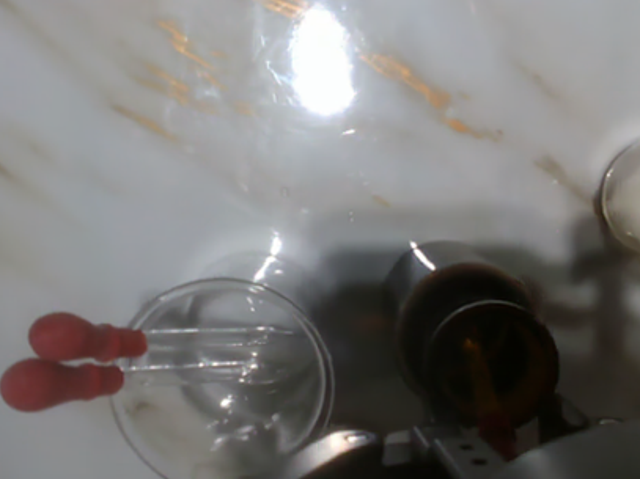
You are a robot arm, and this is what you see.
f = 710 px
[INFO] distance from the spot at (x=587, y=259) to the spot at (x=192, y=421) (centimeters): 19
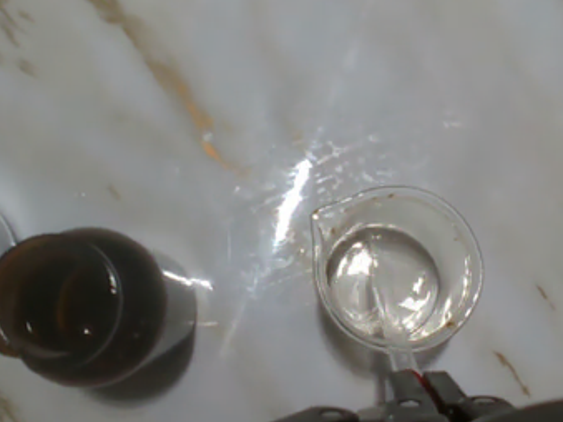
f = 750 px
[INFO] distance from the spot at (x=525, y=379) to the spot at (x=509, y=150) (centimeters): 10
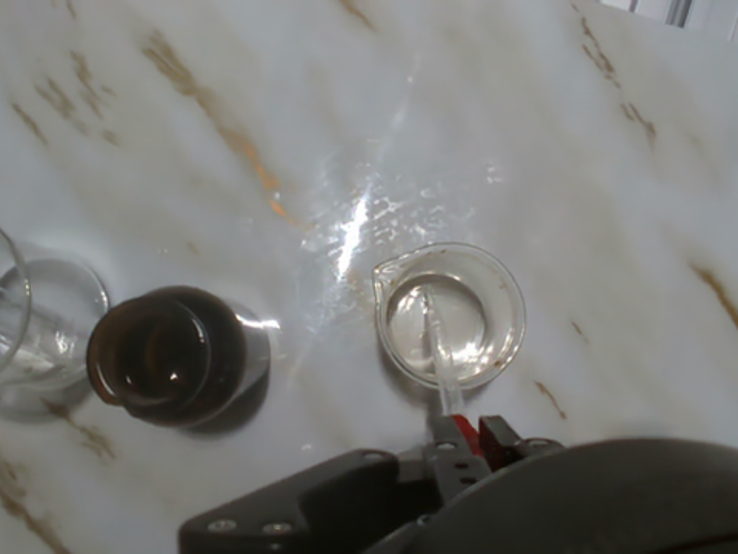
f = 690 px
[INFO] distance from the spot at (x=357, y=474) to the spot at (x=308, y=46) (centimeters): 28
